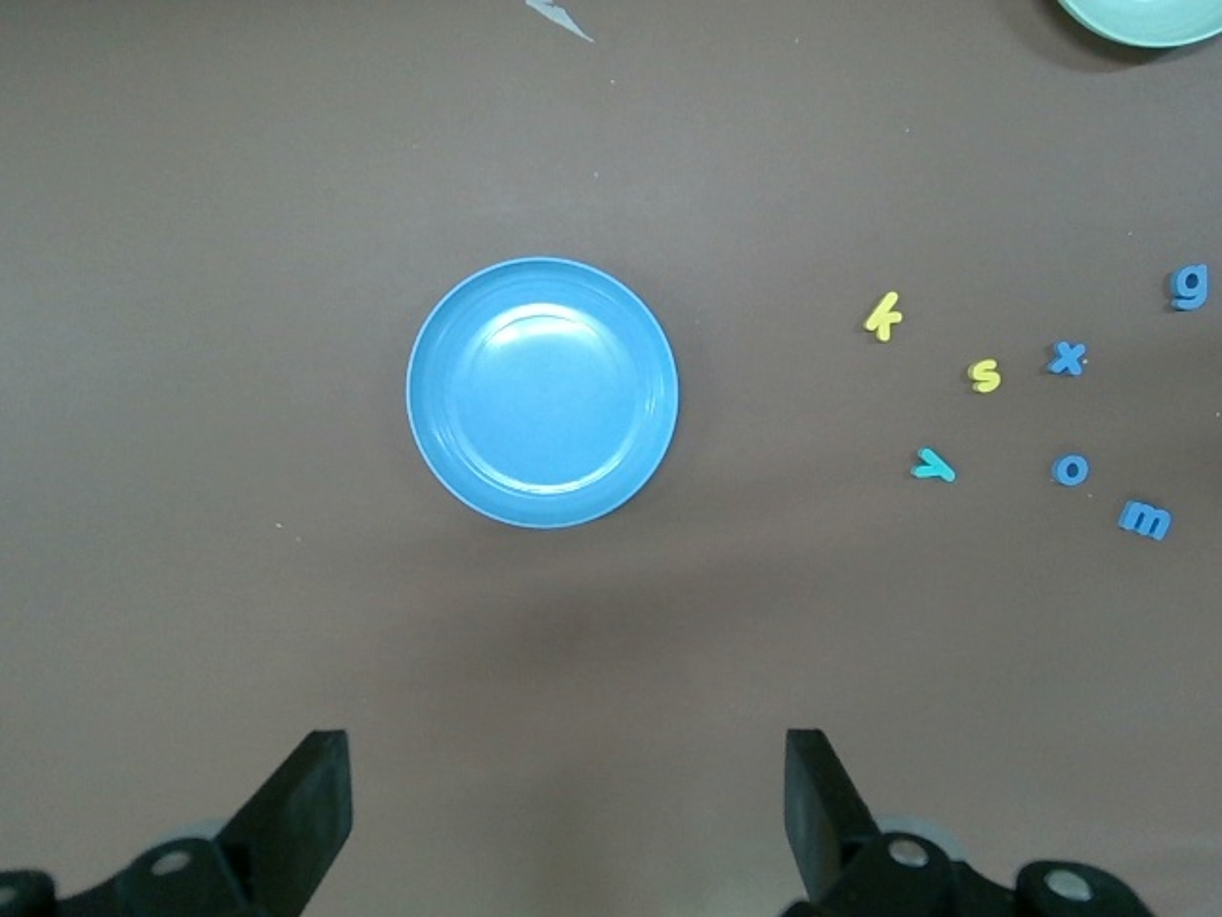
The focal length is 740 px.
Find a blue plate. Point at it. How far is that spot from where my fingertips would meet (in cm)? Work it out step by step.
Where the fingertips would meet: at (570, 746), depth ~ 16.4 cm
Blue plate: at (541, 371), depth ~ 55.6 cm
Ahead = object depth - fingertip depth = 55.6 - 16.4 = 39.2 cm
Right of the fingertips ~ -4.6 cm
Down from the fingertips ~ -13.4 cm
Total distance = sqrt(ahead**2 + right**2 + down**2) = sqrt(39.2**2 + (-4.6)**2 + (-13.4)**2) = 41.7 cm
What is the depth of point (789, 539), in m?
0.59
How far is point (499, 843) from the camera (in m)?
0.62
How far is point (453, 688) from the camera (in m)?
0.60
